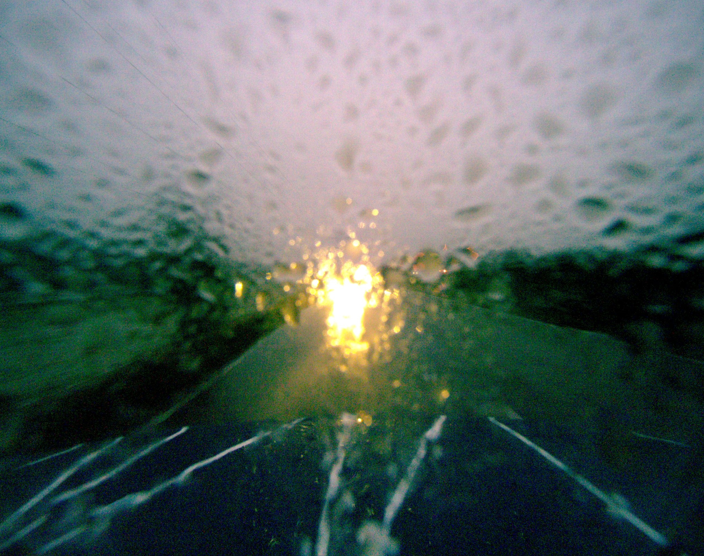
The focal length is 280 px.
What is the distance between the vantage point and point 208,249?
38.4 ft

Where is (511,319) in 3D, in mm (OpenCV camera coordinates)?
(5589, 1462, 9660)

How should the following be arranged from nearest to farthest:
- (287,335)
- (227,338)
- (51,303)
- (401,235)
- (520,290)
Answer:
(401,235) < (227,338) < (287,335) < (520,290) < (51,303)

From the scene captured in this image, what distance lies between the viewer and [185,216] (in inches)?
445

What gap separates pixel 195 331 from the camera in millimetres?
11072

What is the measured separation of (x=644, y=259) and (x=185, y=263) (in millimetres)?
17308

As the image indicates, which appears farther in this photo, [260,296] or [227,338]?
[260,296]

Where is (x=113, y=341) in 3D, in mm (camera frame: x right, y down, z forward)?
(-18482, 4930, 21318)

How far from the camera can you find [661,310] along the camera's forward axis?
8.87 m

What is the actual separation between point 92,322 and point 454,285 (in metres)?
46.5

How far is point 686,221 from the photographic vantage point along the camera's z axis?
965 centimetres

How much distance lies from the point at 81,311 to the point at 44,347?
24822 millimetres

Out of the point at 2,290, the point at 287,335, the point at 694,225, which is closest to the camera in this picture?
the point at 287,335

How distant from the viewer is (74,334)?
23.9m

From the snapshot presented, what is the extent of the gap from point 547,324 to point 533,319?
1.15 meters

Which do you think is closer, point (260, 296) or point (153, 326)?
point (153, 326)

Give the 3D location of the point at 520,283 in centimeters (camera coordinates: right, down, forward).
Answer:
(1692, 54, 2760)

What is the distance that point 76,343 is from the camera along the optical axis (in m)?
20.9

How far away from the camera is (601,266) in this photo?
68.8ft

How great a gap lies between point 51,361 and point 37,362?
791 millimetres

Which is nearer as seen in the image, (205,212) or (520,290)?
(205,212)

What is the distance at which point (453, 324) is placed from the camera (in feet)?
30.0

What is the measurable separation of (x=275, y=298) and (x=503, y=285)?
141 ft
